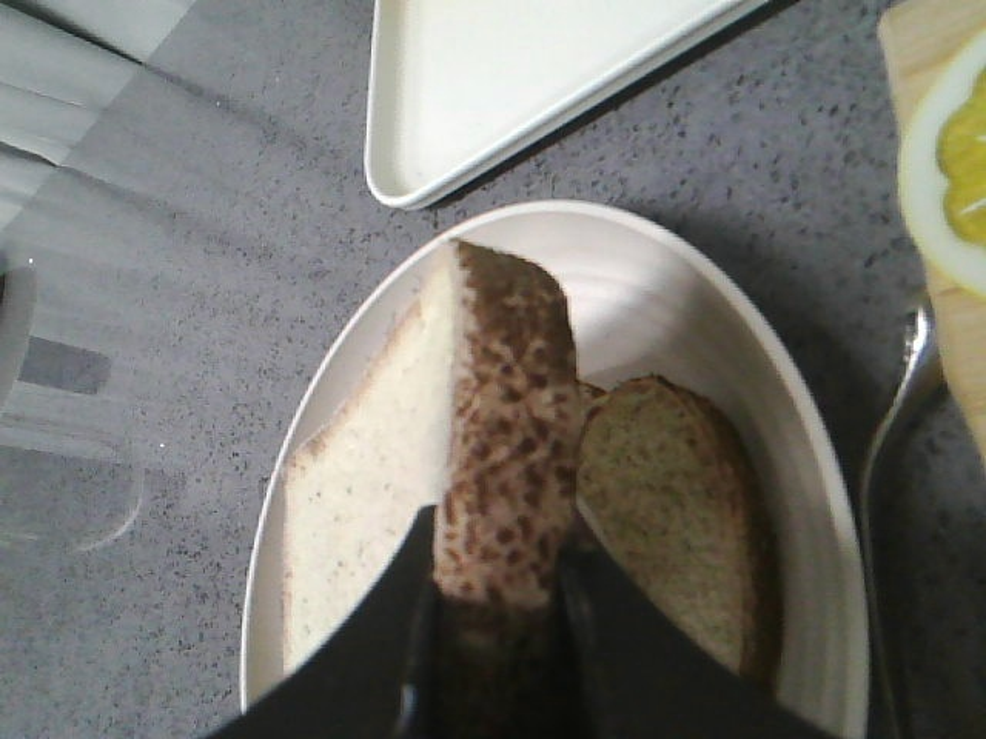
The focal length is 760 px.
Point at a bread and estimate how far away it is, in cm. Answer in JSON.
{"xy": [669, 496], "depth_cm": 15.0}
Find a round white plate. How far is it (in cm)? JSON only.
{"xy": [652, 307], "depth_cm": 17.7}
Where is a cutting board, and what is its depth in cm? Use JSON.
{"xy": [922, 31], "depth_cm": 15.0}
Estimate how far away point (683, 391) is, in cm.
15.7
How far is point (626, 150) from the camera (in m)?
0.22
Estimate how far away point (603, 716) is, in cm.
6.3
